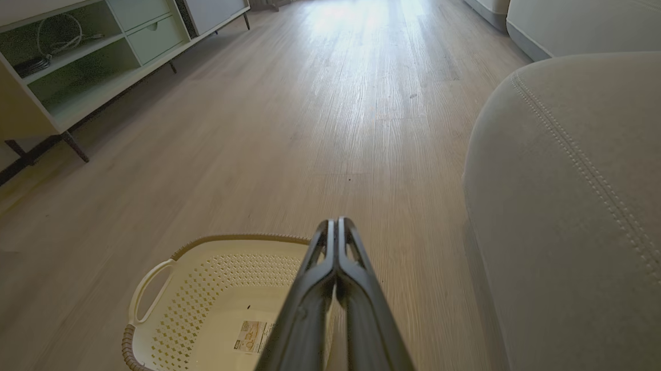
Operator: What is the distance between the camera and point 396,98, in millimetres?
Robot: 1145
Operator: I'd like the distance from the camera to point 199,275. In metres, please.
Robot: 0.513
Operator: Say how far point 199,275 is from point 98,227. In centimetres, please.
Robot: 56.3
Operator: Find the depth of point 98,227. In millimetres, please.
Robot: 838
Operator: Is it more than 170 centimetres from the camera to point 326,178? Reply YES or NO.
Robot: NO.
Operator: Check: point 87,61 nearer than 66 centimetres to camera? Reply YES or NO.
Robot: NO.
